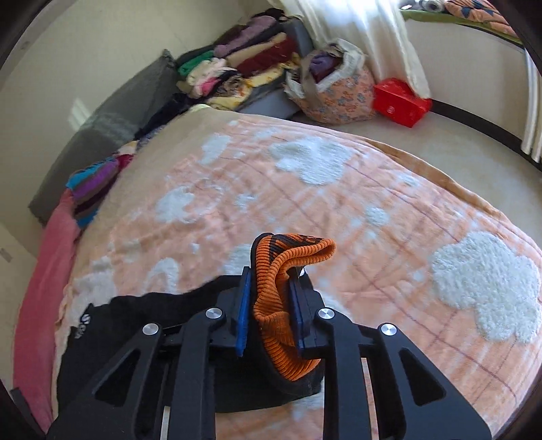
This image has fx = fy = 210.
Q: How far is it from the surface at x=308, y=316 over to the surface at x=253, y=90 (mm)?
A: 1456
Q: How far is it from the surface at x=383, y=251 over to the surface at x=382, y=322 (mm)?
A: 58
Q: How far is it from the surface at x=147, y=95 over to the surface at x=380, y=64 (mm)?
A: 1786
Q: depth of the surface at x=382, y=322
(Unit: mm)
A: 119
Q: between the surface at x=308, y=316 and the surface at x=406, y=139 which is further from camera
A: surface at x=406, y=139
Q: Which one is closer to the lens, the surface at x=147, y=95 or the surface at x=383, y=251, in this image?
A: surface at x=383, y=251
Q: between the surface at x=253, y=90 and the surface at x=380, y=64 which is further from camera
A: surface at x=253, y=90
